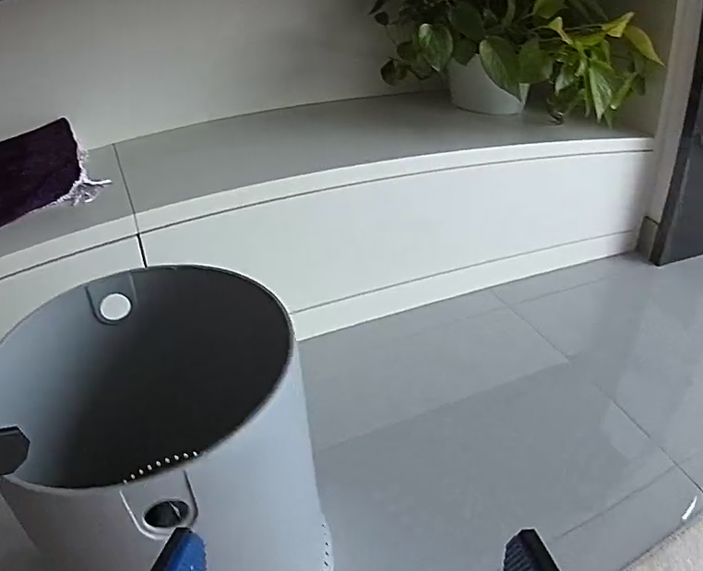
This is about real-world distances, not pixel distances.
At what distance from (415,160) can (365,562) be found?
0.51 metres

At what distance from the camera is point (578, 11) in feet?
2.69

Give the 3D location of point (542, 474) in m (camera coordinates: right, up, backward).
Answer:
(0.220, -0.210, -0.600)

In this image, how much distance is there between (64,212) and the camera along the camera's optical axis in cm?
64.6

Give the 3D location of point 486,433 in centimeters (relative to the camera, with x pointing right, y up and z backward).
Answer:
(16.4, -17.5, -65.7)

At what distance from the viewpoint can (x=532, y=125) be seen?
2.984 feet

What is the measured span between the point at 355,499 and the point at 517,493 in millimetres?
180

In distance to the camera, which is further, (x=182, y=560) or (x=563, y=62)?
(x=563, y=62)

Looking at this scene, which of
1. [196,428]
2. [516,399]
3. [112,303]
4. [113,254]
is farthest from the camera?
[516,399]

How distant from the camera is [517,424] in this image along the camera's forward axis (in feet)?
2.19

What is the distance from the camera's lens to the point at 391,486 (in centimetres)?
59.1

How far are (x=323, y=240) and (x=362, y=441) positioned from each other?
0.27 m

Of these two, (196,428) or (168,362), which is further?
(196,428)

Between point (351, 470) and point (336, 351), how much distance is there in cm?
21.5

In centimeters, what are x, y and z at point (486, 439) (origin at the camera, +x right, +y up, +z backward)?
(16.2, -18.0, -64.7)

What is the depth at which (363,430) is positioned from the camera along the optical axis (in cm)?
66.3

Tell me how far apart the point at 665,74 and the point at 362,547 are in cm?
92.9

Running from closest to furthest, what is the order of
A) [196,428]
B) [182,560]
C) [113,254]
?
[182,560] < [196,428] < [113,254]

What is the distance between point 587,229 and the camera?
3.198ft

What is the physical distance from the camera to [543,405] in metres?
0.70

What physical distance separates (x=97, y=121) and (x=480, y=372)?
717 mm

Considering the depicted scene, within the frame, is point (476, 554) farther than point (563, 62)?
No

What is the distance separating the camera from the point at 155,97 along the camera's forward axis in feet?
2.88
